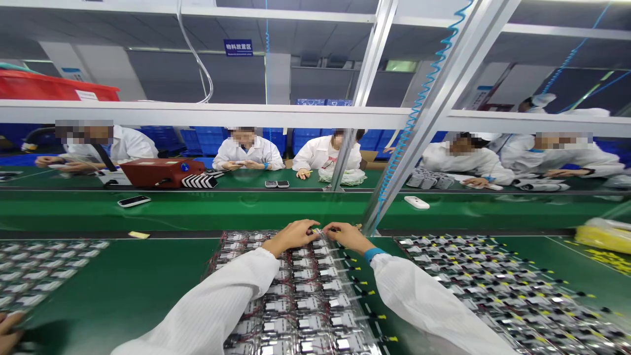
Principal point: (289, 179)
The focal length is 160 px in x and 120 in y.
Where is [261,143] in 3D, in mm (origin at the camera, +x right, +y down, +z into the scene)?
(-193, -337, 1089)

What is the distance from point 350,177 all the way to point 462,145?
941mm

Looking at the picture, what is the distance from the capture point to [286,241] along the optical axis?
0.36m

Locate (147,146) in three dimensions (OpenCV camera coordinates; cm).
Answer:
(-106.9, -33.9, 117.3)

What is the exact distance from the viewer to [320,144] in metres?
1.10

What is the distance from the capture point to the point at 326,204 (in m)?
1.27

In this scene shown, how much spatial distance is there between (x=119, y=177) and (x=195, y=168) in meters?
0.37

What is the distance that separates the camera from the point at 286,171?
111.3cm

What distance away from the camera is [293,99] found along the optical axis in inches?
145.82

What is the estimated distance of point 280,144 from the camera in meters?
3.75

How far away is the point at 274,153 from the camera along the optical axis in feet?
3.69

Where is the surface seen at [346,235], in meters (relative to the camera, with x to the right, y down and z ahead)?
(0.137, 0.174, 0.368)

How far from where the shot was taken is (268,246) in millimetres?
348

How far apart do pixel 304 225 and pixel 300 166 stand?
0.76 metres

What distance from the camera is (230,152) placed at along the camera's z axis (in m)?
1.12
